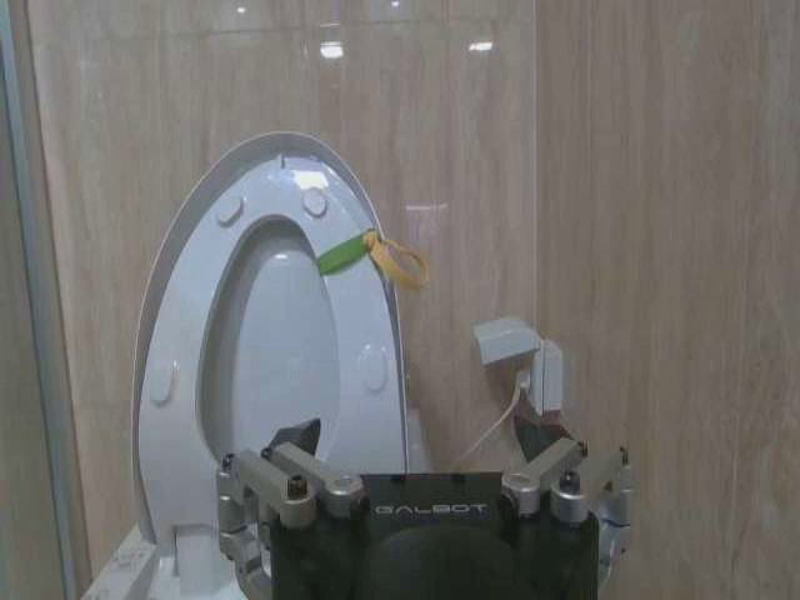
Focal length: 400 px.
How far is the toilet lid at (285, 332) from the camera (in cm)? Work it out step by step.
Physical span ≈ 36.4 cm
Edge pixels: (137, 342), (397, 325)
Span in pixels = sqrt((397 - 137)^2 + (342 - 325)^2) = 261 px
Distance from the camera = focal length * physical span / span in pixels = 400 * 36.4 / 261 = 55.8 cm
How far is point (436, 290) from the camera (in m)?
0.883
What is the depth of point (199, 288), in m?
0.575
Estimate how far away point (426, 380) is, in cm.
88.9
